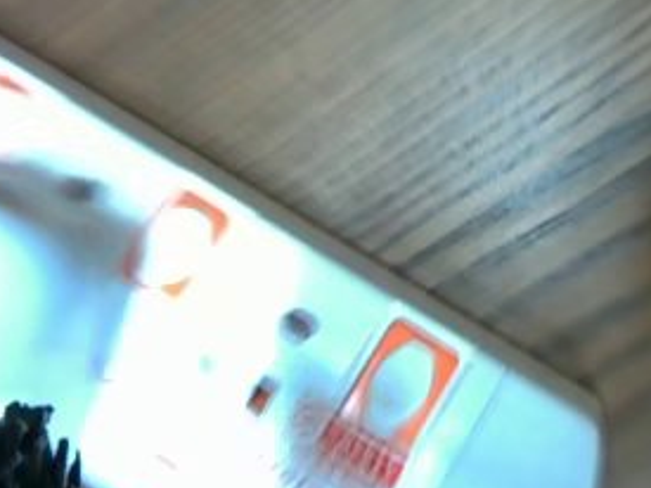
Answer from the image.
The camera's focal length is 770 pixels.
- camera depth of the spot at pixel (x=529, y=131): 164 mm.
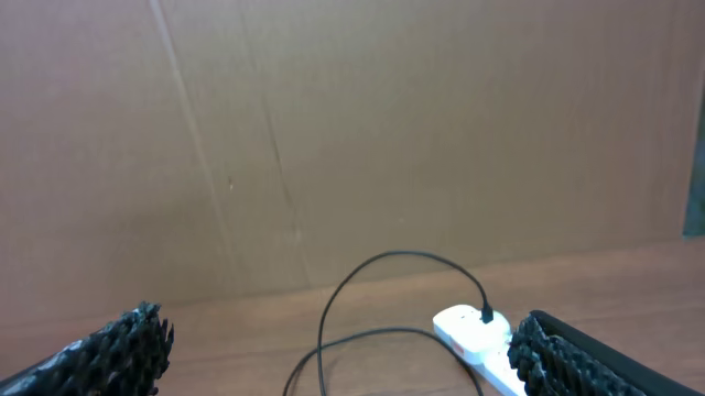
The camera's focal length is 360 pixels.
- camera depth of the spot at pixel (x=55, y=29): 596 mm.
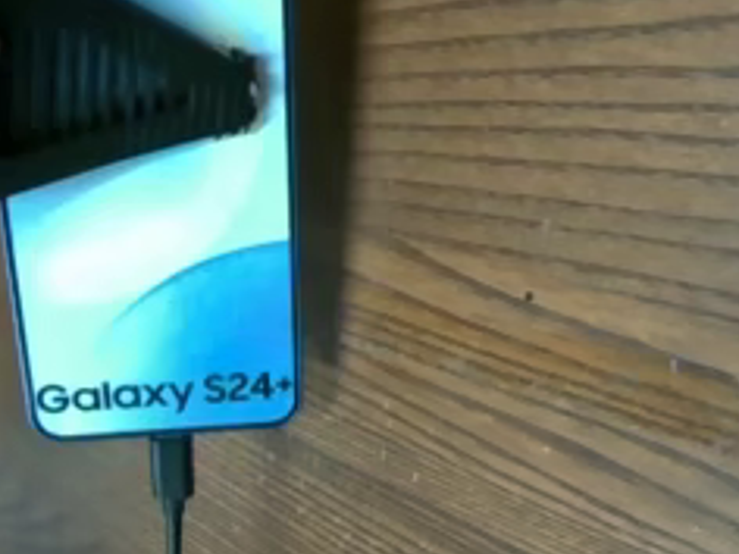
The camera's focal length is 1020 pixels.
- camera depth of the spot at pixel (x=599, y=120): 228 mm.
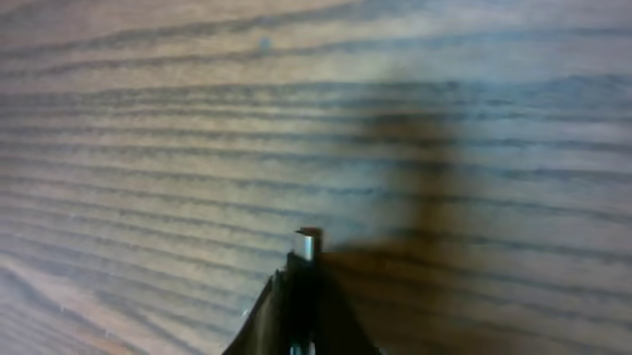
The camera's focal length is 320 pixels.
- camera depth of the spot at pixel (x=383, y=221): 96 mm.
